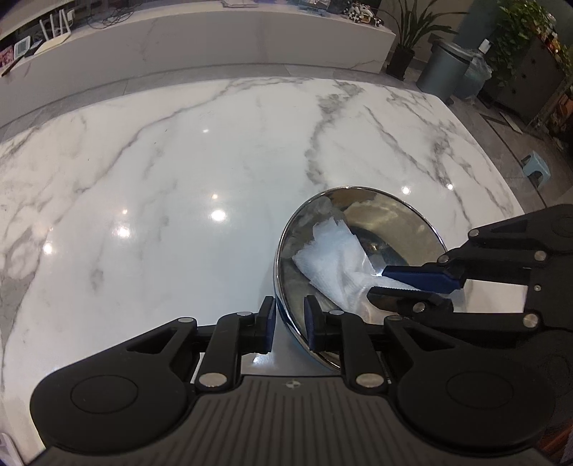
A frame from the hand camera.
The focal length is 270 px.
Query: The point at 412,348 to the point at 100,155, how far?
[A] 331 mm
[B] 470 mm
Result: [A]
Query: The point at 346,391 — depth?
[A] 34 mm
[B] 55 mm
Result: [B]
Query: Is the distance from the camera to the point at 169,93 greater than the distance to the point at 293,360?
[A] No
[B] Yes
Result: [B]
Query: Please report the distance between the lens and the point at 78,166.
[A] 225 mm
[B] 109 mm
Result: [A]
